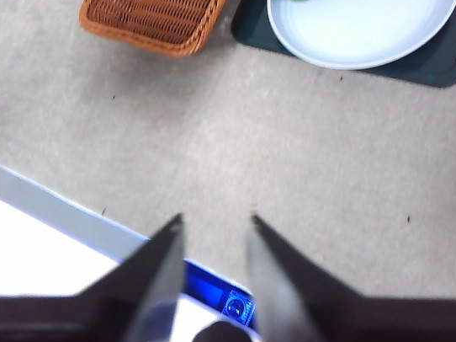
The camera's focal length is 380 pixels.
Hooking the dark tray seen at (442, 61) and towing it leftward across the picture would take it which way, away from the centre or toward the centre?
1. away from the centre
2. toward the centre
2
In a left-to-right scan of the image, is the dark tray seen at (442, 61) met after or before the midpoint?
1. after
2. before
1
